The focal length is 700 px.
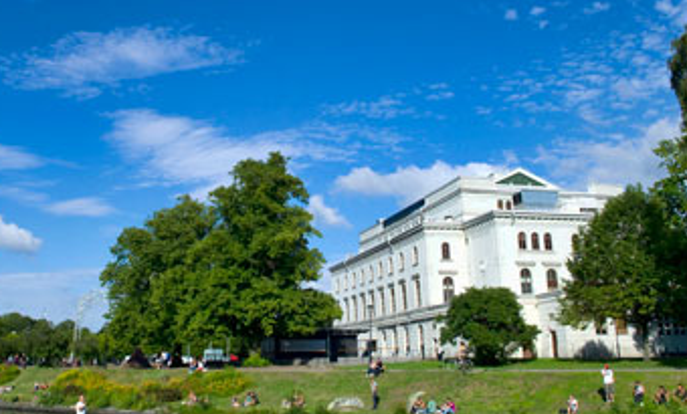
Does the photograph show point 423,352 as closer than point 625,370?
No

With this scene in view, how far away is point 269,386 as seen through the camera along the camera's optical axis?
4879cm

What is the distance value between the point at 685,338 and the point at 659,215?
14579mm

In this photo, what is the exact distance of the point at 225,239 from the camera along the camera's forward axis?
5754 cm

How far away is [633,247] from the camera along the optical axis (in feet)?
165

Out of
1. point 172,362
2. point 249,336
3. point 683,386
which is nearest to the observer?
point 683,386

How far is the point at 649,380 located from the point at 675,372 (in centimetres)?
160

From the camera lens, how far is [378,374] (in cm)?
4691

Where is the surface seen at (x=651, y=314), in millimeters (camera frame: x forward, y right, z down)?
(49847, 20966, 7356)

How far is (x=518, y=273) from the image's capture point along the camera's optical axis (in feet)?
226

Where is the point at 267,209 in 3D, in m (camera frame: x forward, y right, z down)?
(58.01, -6.44, 0.19)

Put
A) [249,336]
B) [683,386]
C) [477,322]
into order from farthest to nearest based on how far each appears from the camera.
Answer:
[249,336] > [477,322] > [683,386]

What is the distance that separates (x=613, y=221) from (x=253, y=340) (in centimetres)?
2937

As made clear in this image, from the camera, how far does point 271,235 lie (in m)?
56.3

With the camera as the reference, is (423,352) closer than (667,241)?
No

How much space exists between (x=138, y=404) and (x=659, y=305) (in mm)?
37559

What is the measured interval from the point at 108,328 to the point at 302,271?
25249mm

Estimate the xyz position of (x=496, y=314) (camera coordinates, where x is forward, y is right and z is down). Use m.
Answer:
(47.56, 10.04, 7.15)

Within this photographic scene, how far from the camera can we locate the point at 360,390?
44.6m

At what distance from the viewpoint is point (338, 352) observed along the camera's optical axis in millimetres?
66979

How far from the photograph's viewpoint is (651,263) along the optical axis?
49.3 m

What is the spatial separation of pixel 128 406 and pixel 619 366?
34015 millimetres
